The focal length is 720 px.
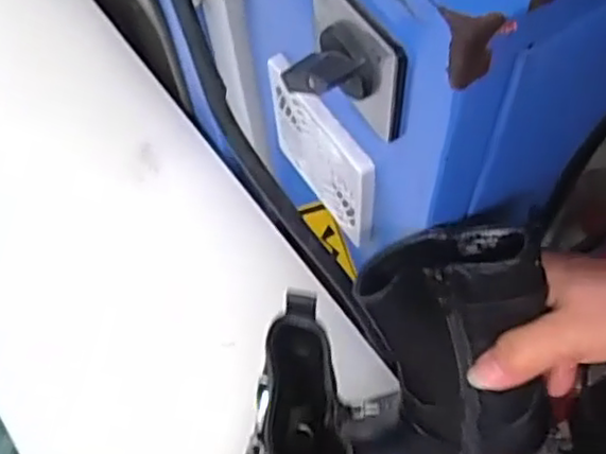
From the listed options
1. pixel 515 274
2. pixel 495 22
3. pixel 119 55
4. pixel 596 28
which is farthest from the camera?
pixel 119 55

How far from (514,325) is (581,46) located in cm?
14.9

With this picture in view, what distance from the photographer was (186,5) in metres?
0.406

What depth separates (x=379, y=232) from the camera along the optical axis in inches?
18.12

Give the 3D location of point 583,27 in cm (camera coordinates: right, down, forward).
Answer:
(11.2, -8.0, 28.7)

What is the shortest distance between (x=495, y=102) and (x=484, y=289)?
101mm

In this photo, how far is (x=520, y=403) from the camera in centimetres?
40.8

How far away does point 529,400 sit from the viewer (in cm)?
40.9

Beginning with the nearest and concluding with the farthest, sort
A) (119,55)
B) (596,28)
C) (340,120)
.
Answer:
(596,28) → (340,120) → (119,55)

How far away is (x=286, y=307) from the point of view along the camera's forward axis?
1.207 feet

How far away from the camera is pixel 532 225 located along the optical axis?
336mm

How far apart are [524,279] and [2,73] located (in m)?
0.551

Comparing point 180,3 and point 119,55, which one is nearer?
point 180,3

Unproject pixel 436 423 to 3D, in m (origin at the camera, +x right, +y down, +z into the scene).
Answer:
(0.077, 0.113, 0.412)

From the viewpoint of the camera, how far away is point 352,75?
0.311m

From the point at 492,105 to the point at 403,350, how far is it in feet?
0.480

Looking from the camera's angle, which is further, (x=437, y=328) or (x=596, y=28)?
(x=437, y=328)

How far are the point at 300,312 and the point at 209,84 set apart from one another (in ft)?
0.494

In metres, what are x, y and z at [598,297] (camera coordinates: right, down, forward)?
(0.149, 0.036, 0.364)

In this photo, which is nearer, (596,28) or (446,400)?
(596,28)

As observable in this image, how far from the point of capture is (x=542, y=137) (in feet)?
1.168

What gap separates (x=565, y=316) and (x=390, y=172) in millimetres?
116

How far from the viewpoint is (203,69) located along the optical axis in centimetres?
42.2
